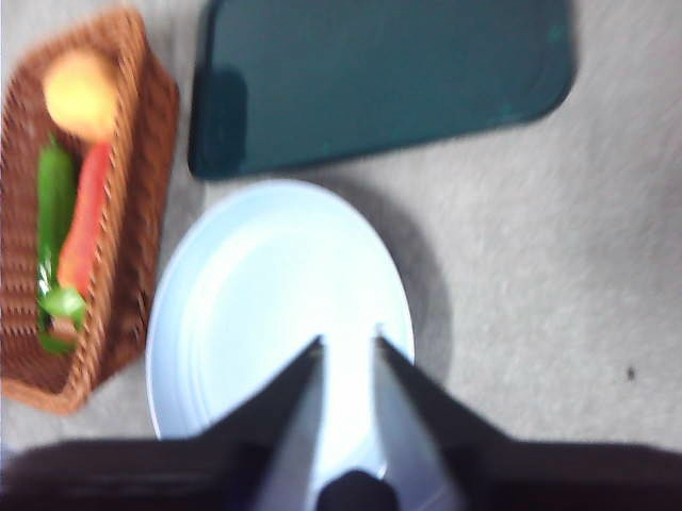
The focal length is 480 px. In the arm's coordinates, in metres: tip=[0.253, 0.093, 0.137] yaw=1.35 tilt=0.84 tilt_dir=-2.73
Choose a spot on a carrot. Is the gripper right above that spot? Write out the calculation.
Carrot: at (83, 214)
Where the gripper would land: (500, 379)
Error right in the picture ≈ -0.282 m
Error up in the picture ≈ 0.118 m
Picture right, in the arm's axes = (cos(yaw), sin(yaw)) = (cos(1.35), sin(1.35)) = (0.219, 0.976)
Picture up, in the arm's axes = (-sin(yaw), cos(yaw)) = (-0.976, 0.219)
Move = error right × picture right + error up × picture up = -0.282 × (0.219, 0.976) + 0.118 × (-0.976, 0.219) = (-0.177, -0.249) m
New position = tip + move = (0.253, 0.093) + (-0.177, -0.249) = (0.076, -0.156) m
Distance to move = √((-0.177)² + (-0.249)²) = 0.305 m
Lined up (within 0.02 m)? 0.305 ≥ 0.02, so no
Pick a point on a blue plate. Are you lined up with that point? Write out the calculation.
Blue plate: at (276, 267)
Where the gripper would land: (500, 379)
Error right in the picture ≈ -0.138 m
Error up in the picture ≈ 0.071 m
Picture right, in the arm's axes = (cos(yaw), sin(yaw)) = (cos(1.35), sin(1.35)) = (0.219, 0.976)
Picture up, in the arm's axes = (-sin(yaw), cos(yaw)) = (-0.976, 0.219)
Move = error right × picture right + error up × picture up = -0.138 × (0.219, 0.976) + 0.071 × (-0.976, 0.219) = (-0.100, -0.119) m
New position = tip + move = (0.253, 0.093) + (-0.100, -0.119) = (0.153, -0.026) m
Distance to move = √((-0.100)² + (-0.119)²) = 0.155 m
Lined up (within 0.02 m)? 0.155 ≥ 0.02, so no
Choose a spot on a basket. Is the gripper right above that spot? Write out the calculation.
Basket: at (143, 202)
Where the gripper would land: (500, 379)
Error right in the picture ≈ -0.223 m
Error up in the picture ≈ 0.119 m
Picture right, in the arm's axes = (cos(yaw), sin(yaw)) = (cos(1.35), sin(1.35)) = (0.219, 0.976)
Picture up, in the arm's axes = (-sin(yaw), cos(yaw)) = (-0.976, 0.219)
Move = error right × picture right + error up × picture up = -0.223 × (0.219, 0.976) + 0.119 × (-0.976, 0.219) = (-0.165, -0.192) m
New position = tip + move = (0.253, 0.093) + (-0.165, -0.192) = (0.088, -0.099) m
Distance to move = √((-0.165)² + (-0.192)²) = 0.253 m
Lined up (within 0.02 m)? 0.253 ≥ 0.02, so no
